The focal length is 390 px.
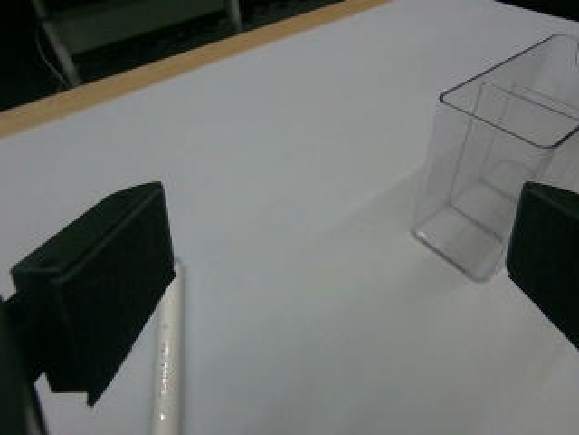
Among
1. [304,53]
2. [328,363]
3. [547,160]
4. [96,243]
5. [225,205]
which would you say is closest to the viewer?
[96,243]

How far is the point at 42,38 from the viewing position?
157.9 centimetres

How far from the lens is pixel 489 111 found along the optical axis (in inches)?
9.16

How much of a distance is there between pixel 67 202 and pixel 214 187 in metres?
0.12

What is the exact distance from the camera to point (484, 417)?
0.19 m

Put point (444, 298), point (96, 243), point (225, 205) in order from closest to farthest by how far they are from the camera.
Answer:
point (96, 243)
point (444, 298)
point (225, 205)

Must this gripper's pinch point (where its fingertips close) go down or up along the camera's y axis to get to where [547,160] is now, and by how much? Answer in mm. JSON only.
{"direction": "up", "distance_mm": 21}

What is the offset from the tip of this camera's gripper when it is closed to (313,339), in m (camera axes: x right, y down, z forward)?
(0.003, 0.074, 0.117)

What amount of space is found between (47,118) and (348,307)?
40.0cm

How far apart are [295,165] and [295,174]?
11 mm

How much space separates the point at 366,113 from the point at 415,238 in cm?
16.4

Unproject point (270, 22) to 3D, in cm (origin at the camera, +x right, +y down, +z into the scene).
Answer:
(-11.5, -120.8, 244.3)

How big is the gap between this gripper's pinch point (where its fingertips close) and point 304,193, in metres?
0.20

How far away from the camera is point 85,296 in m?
0.07

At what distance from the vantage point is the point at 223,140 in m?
0.37

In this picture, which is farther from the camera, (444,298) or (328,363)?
(444,298)

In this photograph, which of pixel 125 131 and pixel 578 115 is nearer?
pixel 578 115

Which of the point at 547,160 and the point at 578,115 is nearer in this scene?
the point at 547,160

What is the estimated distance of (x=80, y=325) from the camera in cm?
6.6

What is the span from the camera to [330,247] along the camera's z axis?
0.885ft

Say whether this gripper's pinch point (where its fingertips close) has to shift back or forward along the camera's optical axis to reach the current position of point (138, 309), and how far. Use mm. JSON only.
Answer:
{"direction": "back", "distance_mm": 26}

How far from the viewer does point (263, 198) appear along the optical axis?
1.017 feet

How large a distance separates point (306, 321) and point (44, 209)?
0.23 metres

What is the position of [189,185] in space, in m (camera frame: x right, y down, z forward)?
(-0.082, -0.026, 0.327)

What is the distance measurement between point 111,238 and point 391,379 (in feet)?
0.58

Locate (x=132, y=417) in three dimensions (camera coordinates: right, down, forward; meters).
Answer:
(-0.079, 0.101, 0.202)

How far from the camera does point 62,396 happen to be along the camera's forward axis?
0.704 feet
